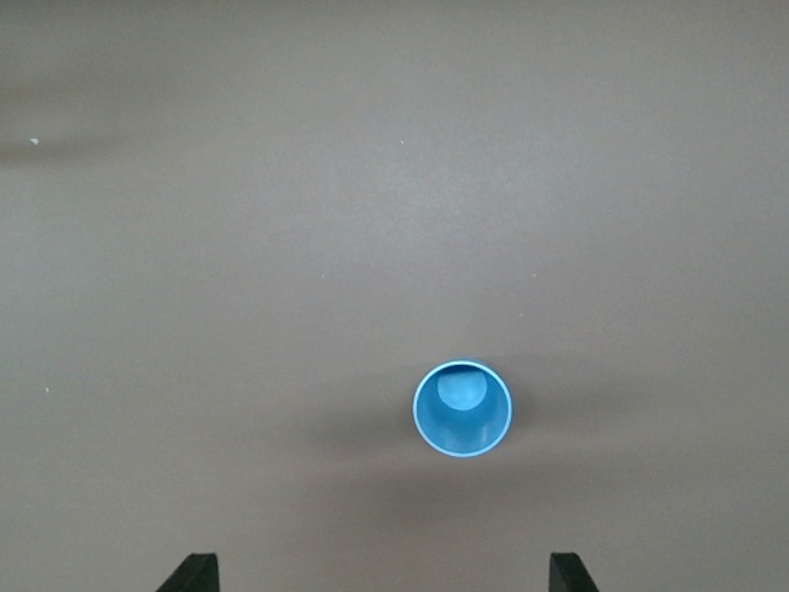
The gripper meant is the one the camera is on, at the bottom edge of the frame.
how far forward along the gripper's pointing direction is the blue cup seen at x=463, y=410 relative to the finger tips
Roughly 38.3 centimetres ahead of the tips.

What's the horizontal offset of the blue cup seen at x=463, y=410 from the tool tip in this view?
Best guess: 5.1 centimetres to the right.

